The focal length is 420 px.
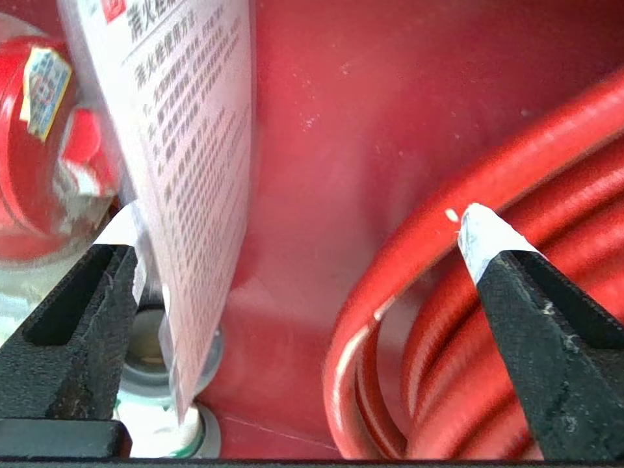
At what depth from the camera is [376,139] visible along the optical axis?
0.794 ft

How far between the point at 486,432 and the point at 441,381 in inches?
1.15

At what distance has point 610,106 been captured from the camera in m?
0.155

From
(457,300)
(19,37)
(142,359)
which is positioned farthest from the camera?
(142,359)

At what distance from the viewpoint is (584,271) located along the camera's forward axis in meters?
0.164

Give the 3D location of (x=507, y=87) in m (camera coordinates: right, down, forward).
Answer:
(0.094, -0.071, 0.214)

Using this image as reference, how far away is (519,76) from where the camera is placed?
0.690 ft

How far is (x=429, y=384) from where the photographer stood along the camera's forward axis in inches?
8.48

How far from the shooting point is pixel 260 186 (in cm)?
28.0

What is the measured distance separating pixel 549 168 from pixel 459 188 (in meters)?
0.032

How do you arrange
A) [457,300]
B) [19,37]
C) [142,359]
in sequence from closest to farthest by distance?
[19,37]
[457,300]
[142,359]

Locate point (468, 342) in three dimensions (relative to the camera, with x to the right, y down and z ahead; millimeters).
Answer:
(70, 48, 196)

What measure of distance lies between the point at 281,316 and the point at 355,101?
21.0 centimetres

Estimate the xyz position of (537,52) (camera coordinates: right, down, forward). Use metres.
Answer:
(0.103, -0.083, 0.203)

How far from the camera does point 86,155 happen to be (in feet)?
0.565

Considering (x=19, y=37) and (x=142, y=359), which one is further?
(x=142, y=359)

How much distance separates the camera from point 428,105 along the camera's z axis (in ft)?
0.736

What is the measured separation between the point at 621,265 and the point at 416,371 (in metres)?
0.112

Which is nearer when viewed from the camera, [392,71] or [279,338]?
[392,71]

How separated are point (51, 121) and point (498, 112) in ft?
0.688

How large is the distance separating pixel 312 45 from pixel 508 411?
18.6 centimetres

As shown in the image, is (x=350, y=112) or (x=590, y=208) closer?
(x=590, y=208)

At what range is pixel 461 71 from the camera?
21.1 cm
